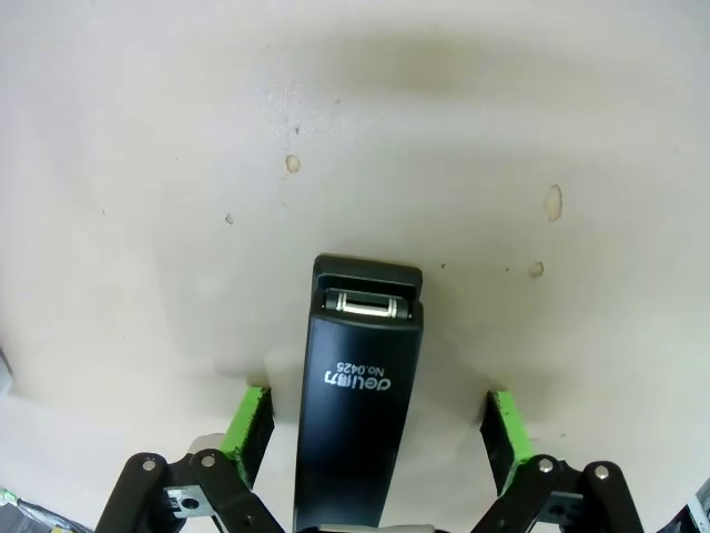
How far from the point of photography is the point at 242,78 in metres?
0.109

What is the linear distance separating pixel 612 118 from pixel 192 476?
0.162 metres

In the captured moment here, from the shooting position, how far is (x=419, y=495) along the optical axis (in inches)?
7.42

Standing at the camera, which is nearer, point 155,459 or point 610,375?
point 155,459

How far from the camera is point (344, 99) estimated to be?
11.1cm

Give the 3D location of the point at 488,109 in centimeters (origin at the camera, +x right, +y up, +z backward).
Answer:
(3.9, 4.9, -10.9)

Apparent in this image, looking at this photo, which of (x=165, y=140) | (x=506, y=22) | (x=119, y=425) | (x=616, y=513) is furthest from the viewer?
(x=119, y=425)

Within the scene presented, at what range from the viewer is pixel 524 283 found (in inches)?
5.21

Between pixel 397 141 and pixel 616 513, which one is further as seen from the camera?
pixel 397 141

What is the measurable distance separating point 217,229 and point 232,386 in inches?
2.79

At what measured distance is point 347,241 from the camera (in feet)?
0.427

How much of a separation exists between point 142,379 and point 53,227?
0.262ft

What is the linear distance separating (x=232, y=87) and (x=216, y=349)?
0.099 m

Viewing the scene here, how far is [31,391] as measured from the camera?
184 mm

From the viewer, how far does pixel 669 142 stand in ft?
0.346

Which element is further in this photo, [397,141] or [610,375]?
[610,375]

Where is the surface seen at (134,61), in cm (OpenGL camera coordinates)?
(-7.3, 7.0, -10.6)

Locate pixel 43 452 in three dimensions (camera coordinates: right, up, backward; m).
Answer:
(-0.236, -0.135, -0.216)

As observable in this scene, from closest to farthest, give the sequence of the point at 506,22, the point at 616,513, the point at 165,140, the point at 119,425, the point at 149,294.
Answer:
the point at 616,513, the point at 506,22, the point at 165,140, the point at 149,294, the point at 119,425

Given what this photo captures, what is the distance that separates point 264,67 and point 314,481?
129 millimetres

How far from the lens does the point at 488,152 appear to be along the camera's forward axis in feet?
0.376

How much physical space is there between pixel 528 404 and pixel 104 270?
18.6cm

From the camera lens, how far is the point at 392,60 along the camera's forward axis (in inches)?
4.12
